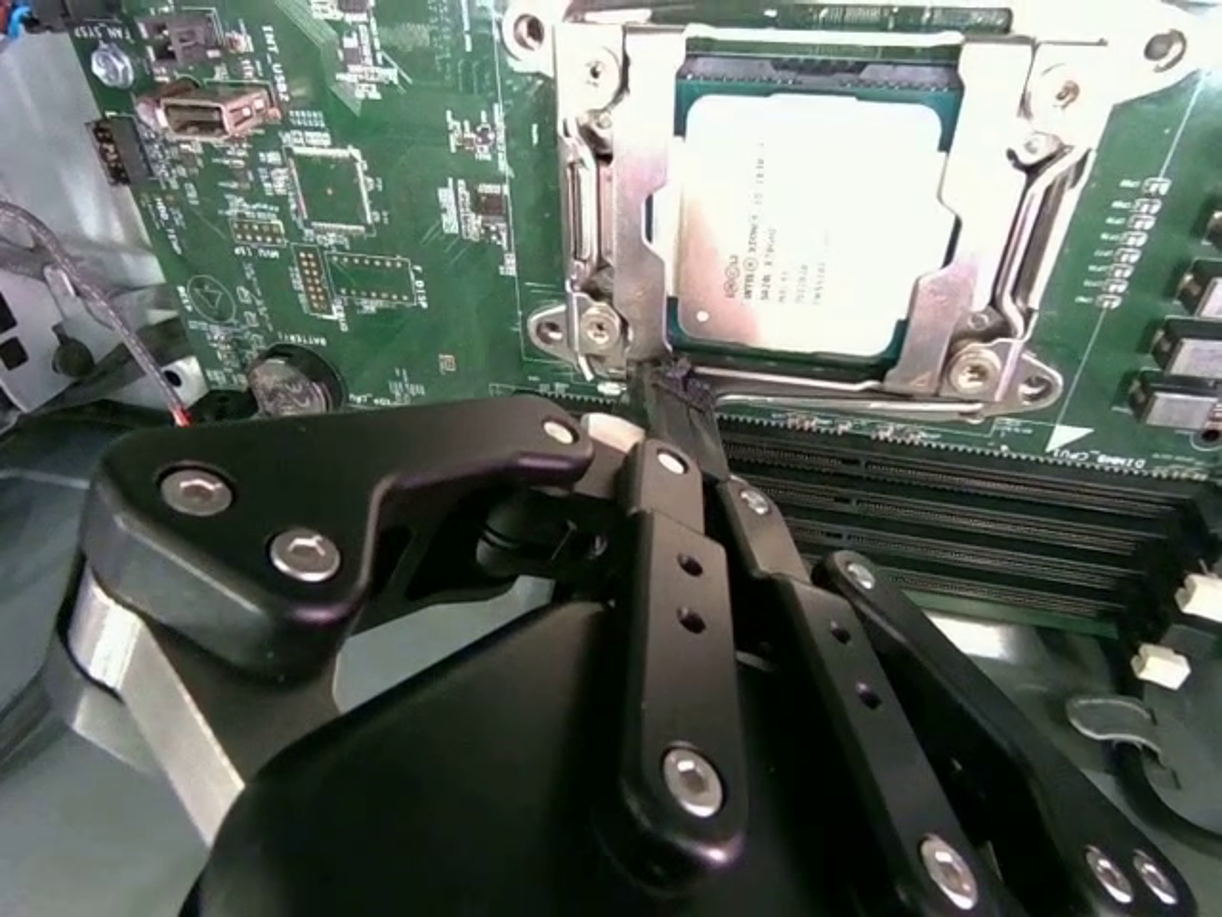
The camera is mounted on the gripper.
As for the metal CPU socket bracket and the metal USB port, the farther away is the metal USB port.
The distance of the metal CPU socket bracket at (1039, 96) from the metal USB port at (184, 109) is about one hundred forty-one millimetres.
